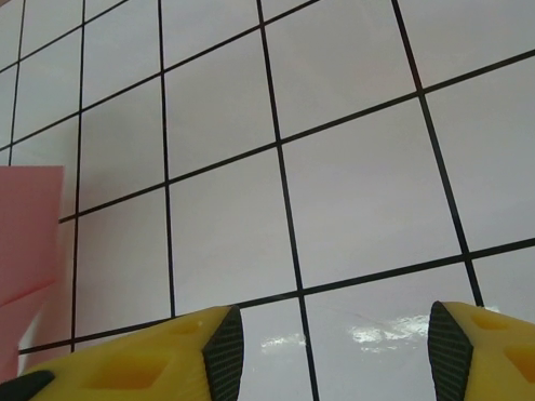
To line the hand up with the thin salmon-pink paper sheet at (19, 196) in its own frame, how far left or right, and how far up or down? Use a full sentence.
It's 22.3 cm to the left and 8.1 cm down in the gripper's frame.
